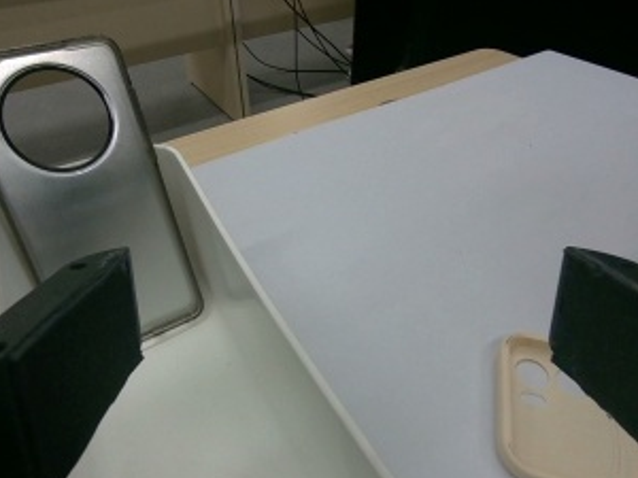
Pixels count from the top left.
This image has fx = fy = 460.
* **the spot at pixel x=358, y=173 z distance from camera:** 16.0 in
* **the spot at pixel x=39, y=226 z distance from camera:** 9.2 in
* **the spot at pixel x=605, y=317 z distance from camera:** 3.3 in
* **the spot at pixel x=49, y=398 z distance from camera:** 2.5 in
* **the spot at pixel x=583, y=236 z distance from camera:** 13.5 in
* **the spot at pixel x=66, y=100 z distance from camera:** 81.8 in
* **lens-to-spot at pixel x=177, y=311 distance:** 10.9 in
